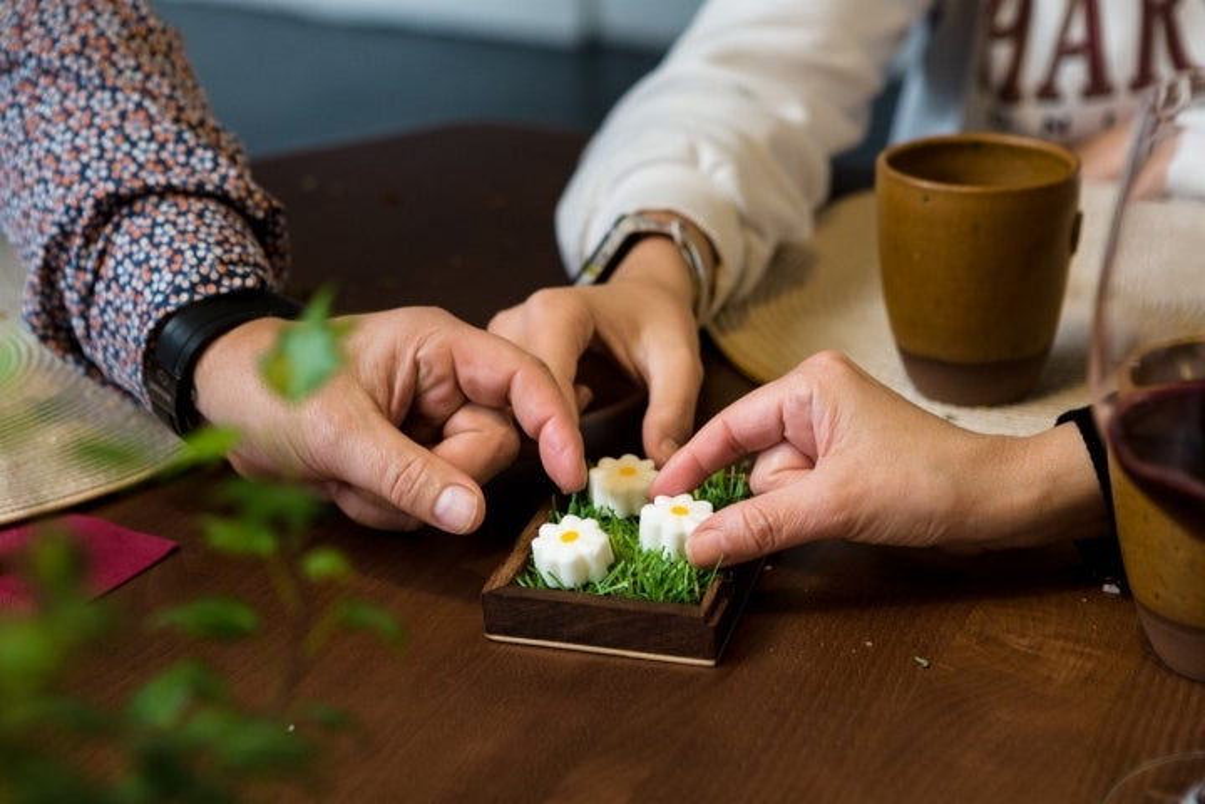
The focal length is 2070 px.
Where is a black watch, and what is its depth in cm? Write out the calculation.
Pixel: (194, 340)
Opposite edges: (151, 407), (255, 290)
Size in the image = √((255 - 151)² + (407 - 290)²) = 157 px
Physical size ≈ 6.8 cm
Depth = focal length × physical size / size in the image = 2070 × 6.8 / 157 = 89.7 cm
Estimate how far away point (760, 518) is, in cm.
77.1
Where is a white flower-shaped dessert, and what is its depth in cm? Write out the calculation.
Pixel: (571, 551)
Opposite edges: (533, 553), (611, 551)
Size in the image = √((611 - 533)² + (553 - 551)²) = 78 px
Physical size ≈ 2.9 cm
Depth = focal length × physical size / size in the image = 2070 × 2.9 / 78 = 77.0 cm
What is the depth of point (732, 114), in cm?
112.0
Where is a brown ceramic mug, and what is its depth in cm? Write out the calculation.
Pixel: (976, 260)
Opposite edges: (969, 404), (979, 133)
Size in the image = √((979 - 969)² + (404 - 133)²) = 271 px
Physical size ≈ 11.9 cm
Depth = focal length × physical size / size in the image = 2070 × 11.9 / 271 = 90.9 cm
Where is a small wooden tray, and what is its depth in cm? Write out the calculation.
Pixel: (613, 613)
Opposite edges: (482, 603), (733, 623)
Size in the image = √((733 - 482)² + (623 - 603)²) = 252 px
Physical size ≈ 9.2 cm
Depth = focal length × physical size / size in the image = 2070 × 9.2 / 252 = 75.6 cm
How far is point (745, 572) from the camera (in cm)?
78.6
